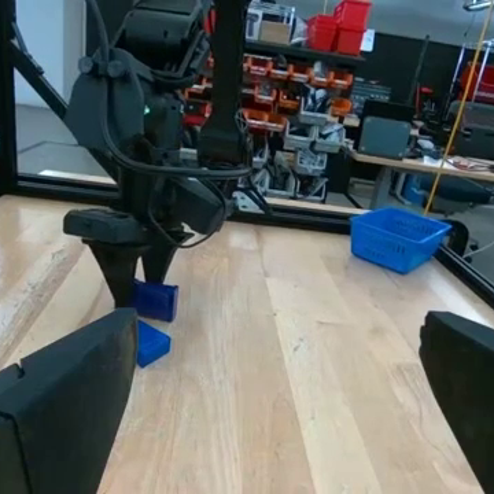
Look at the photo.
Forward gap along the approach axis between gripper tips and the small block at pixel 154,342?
23.6cm
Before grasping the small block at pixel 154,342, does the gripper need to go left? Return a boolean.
true
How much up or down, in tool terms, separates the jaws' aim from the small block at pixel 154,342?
15.5cm down
